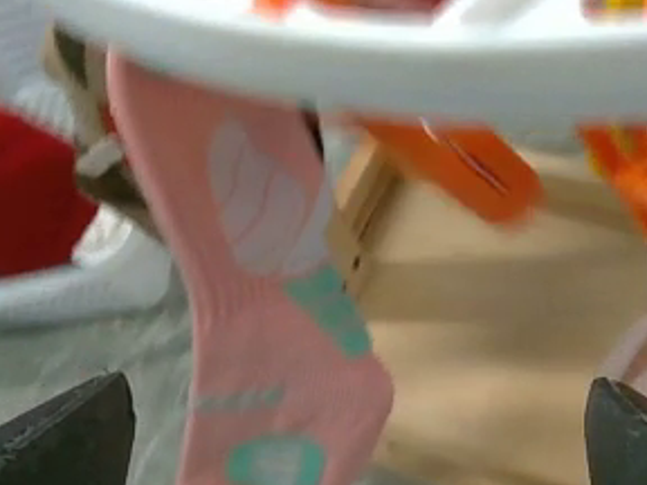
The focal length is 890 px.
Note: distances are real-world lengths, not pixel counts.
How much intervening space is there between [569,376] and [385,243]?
174mm

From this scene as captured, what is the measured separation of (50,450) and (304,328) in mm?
237

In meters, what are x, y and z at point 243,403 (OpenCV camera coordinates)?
(-0.032, 0.065, 0.357)

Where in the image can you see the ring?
(392,16)

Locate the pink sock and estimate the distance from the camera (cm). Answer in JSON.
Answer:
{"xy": [250, 331], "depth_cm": 33.5}

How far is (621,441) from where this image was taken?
0.402 feet

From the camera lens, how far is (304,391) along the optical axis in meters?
0.371

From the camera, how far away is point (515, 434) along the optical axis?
542 mm

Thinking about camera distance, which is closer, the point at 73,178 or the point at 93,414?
the point at 93,414

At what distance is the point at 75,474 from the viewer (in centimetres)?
12.6

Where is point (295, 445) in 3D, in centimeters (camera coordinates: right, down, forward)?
(-1.2, 9.0, 38.5)

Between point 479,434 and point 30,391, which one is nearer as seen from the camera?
point 479,434

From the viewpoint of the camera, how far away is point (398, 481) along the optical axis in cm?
55.3

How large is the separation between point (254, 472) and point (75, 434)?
0.271 metres

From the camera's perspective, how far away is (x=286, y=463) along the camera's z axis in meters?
0.390

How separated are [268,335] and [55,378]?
1.318 feet

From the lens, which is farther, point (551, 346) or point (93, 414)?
point (551, 346)

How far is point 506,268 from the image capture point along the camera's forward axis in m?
0.608

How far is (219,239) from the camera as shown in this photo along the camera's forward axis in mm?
299
